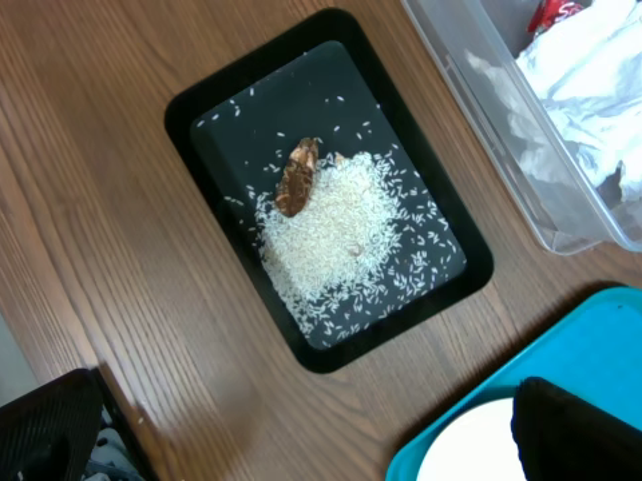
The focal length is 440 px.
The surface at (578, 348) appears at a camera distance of 403 mm.
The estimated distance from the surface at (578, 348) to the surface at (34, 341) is 511 mm.
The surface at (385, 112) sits 401 mm from the camera.
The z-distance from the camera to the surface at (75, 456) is 84 mm.
